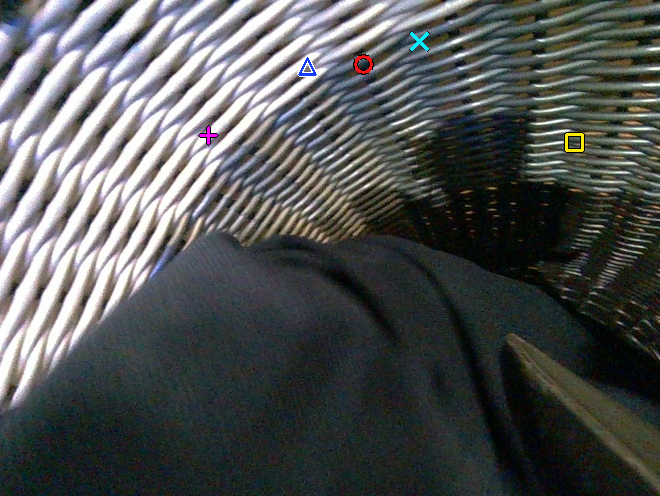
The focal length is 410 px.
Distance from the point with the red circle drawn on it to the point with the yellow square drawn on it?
approximately 0.133 m
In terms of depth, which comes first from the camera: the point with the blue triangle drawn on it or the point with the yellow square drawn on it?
the point with the blue triangle drawn on it
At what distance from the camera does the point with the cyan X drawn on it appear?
approximately 0.187 m
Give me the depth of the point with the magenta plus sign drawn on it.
approximately 0.180 m
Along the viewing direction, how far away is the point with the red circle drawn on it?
approximately 0.193 m
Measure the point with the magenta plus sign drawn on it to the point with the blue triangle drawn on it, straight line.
approximately 0.053 m
